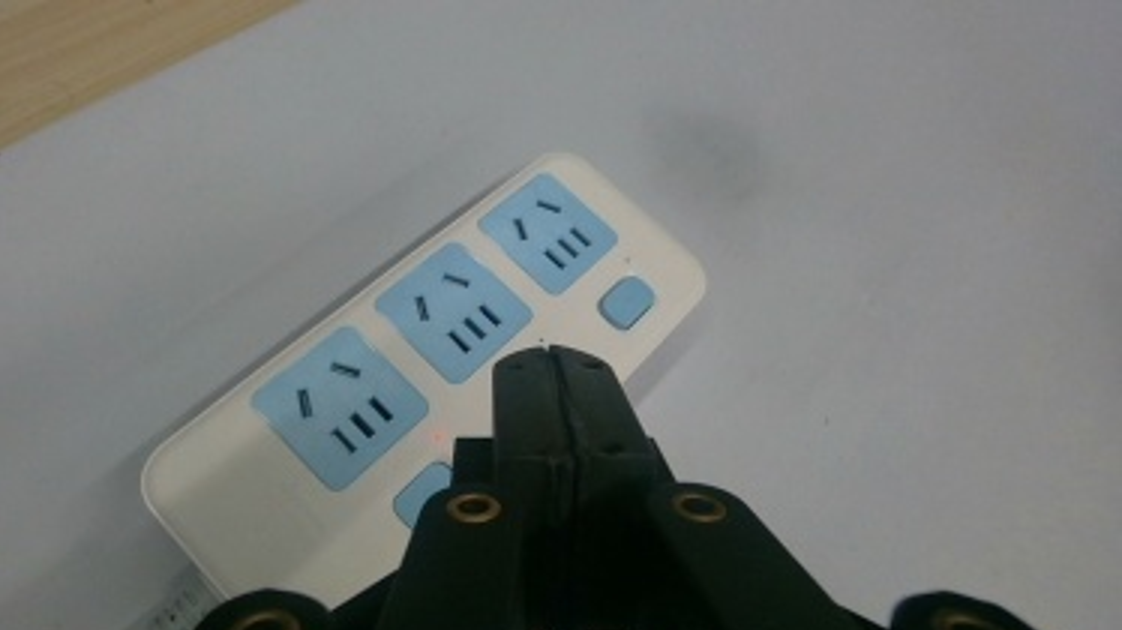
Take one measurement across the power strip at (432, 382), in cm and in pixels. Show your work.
Actual span ≈ 16.4 cm
Edge pixels: (202, 567), (644, 213)
Apparent span = √((644 − 202)² + (567 − 213)²) = 566 px
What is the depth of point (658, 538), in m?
0.069
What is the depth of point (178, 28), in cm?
27.1
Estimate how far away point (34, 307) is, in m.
0.195
